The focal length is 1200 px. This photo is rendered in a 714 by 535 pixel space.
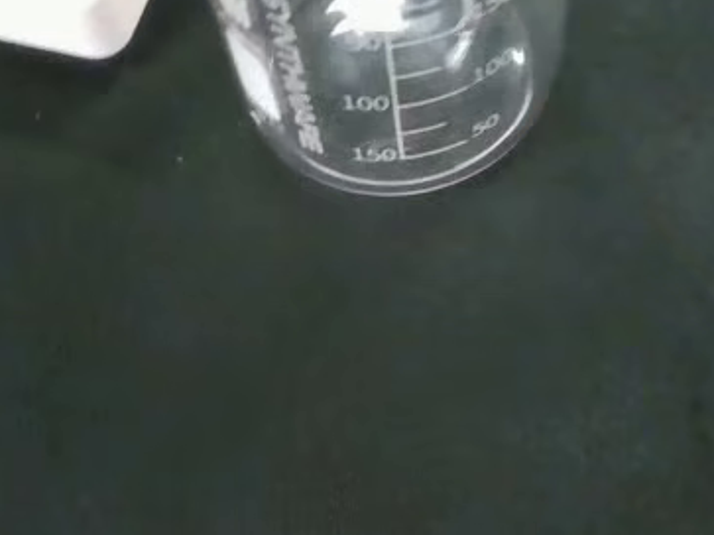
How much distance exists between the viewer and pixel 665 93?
9.49 inches

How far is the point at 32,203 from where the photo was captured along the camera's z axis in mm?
242

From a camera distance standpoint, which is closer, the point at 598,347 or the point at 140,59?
the point at 598,347

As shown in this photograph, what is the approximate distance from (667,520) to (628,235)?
54 millimetres

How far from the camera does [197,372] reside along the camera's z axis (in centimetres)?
22.4

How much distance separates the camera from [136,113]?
9.84 inches

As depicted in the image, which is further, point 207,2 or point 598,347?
point 207,2

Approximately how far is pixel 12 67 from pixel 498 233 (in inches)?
4.33

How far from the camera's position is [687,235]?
8.99 inches

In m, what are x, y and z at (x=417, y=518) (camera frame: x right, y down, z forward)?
(0.011, 0.044, 0.210)

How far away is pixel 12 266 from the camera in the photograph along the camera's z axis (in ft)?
0.78

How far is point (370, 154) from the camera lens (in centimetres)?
22.3

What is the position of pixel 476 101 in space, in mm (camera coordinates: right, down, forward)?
(21, -29, 216)

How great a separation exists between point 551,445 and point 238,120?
91 millimetres

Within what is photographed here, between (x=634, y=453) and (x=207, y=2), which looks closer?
(x=634, y=453)

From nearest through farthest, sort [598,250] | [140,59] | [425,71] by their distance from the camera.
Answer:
[425,71]
[598,250]
[140,59]

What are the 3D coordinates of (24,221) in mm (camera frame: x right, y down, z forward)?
(-67, -9, 241)

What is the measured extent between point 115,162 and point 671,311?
0.11m

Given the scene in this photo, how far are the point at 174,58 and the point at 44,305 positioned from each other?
0.06 m

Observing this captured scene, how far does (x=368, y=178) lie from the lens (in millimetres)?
230

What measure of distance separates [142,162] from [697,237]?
109 millimetres

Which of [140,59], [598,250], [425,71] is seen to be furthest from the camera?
[140,59]

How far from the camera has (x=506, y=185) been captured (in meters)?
0.24
